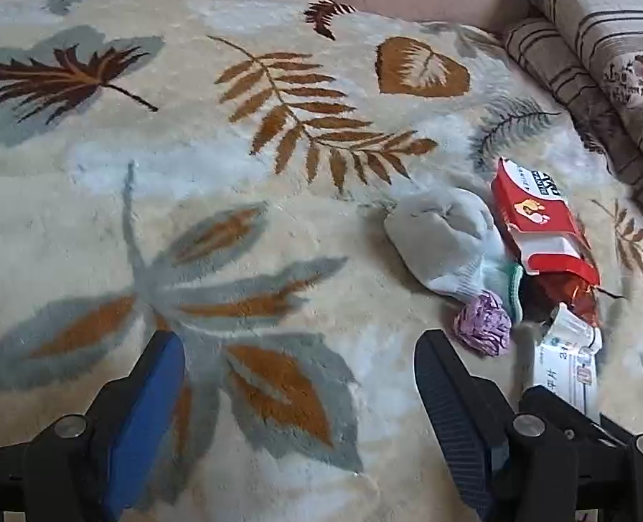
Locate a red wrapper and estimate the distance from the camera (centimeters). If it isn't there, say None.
(536, 219), 25 cm
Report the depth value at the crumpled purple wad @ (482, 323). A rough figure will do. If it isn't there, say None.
21 cm
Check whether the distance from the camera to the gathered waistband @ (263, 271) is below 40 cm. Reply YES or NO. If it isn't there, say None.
None
